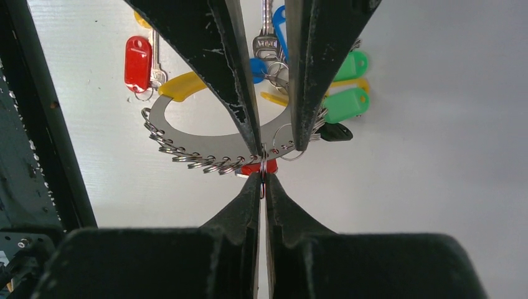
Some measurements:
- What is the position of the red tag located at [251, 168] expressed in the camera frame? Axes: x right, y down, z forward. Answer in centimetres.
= (-0.8, 1.0, 14.7)
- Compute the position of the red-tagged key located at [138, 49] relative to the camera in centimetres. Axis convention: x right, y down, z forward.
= (-10.9, -8.6, 22.8)
